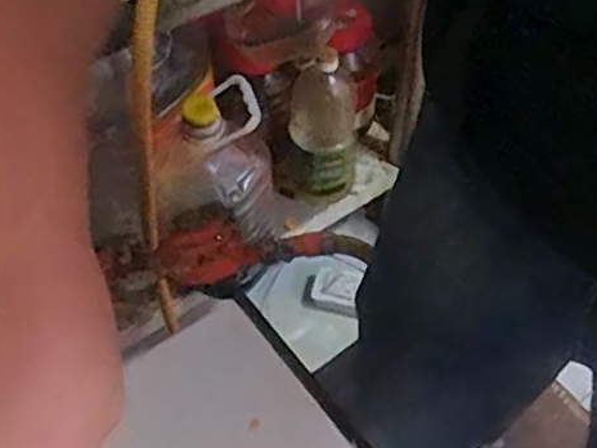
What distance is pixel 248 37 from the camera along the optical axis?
1155 mm

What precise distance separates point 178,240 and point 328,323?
29.20 inches

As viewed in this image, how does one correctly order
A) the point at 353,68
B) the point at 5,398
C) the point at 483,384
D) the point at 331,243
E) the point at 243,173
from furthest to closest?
1. the point at 353,68
2. the point at 243,173
3. the point at 331,243
4. the point at 483,384
5. the point at 5,398

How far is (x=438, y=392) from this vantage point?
67.6 cm

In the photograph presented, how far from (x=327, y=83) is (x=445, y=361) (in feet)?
1.957

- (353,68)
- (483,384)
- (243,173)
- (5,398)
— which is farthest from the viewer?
(353,68)

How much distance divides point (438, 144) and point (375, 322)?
6.75 inches

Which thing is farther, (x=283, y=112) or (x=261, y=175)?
(x=283, y=112)

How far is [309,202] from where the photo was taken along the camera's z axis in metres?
1.288

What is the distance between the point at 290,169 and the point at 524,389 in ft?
2.577

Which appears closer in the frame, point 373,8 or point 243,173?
point 243,173

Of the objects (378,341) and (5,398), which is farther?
(378,341)

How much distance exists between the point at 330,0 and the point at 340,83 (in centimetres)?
14.0

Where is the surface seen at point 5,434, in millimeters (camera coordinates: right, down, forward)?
(-83, 60, 231)

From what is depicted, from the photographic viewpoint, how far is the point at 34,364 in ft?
0.791

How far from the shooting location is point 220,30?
1.122 metres

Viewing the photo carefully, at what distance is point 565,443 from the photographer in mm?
1213

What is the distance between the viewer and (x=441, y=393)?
67.4cm

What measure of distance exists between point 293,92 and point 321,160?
0.119 m

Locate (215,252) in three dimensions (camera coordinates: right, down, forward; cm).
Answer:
(-7.2, 2.5, 69.4)

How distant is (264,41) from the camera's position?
1.167 meters

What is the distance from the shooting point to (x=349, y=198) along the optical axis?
133.1cm

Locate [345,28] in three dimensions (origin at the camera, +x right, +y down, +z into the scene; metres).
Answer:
(0.073, -0.305, 1.207)
